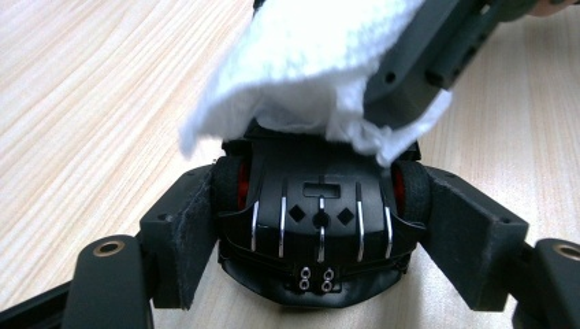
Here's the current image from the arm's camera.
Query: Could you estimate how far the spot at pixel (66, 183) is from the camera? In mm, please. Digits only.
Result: 146
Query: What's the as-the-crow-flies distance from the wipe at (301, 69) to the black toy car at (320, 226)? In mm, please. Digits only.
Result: 39
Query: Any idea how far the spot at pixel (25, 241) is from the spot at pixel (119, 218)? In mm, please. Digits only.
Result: 42
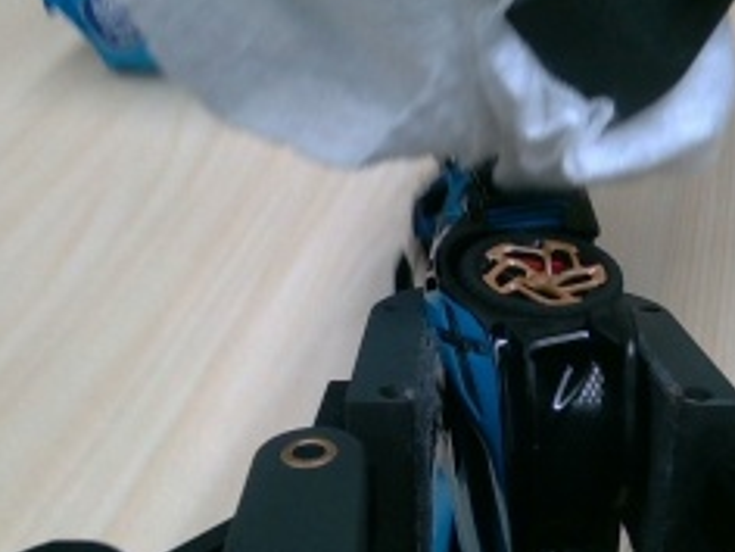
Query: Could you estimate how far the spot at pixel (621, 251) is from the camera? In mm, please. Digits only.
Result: 209
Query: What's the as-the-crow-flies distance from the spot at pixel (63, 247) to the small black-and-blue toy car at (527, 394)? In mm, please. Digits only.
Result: 232
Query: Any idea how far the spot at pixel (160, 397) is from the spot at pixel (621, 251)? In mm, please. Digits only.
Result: 150
